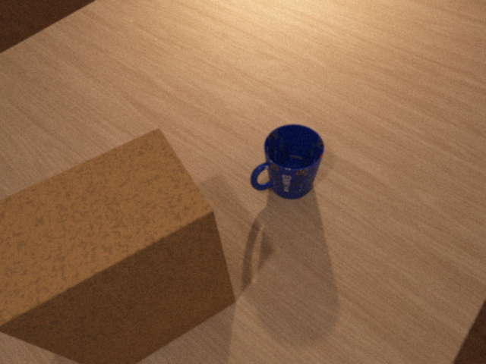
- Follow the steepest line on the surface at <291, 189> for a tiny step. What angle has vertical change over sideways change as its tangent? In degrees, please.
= 84
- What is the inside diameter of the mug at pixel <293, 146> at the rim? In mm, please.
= 77
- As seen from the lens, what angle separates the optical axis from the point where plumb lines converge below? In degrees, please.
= 35
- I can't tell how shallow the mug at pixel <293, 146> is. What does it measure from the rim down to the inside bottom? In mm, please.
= 78
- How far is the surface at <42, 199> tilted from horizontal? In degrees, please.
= 0
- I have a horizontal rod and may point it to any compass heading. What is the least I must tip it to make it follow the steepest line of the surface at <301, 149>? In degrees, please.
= 84
